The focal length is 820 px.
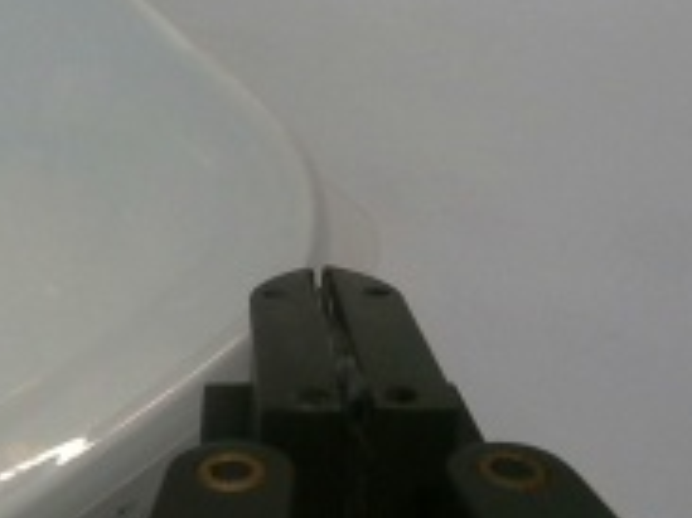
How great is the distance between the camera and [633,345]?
17.9 centimetres

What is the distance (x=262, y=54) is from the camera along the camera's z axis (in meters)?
0.223

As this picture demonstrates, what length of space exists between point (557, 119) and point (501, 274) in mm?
51

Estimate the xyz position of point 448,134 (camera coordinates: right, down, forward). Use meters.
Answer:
(0.024, -0.031, 0.211)

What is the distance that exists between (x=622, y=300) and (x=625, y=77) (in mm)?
70

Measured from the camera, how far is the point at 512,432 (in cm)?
16.4

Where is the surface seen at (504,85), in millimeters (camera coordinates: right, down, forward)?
(40, -45, 221)

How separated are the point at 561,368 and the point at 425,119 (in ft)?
0.242

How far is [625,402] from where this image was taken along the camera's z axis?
0.171 m

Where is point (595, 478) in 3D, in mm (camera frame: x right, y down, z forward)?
(47, 42, 160)

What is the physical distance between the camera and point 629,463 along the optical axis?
16.4 centimetres

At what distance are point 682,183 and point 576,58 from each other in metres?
0.045

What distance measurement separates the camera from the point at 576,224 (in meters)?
0.196

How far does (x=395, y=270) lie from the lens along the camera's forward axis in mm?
187

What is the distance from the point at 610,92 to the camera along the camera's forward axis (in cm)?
22.1

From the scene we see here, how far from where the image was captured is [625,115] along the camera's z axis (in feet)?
0.712

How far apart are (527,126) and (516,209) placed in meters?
0.027

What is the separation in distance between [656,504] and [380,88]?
0.118 metres
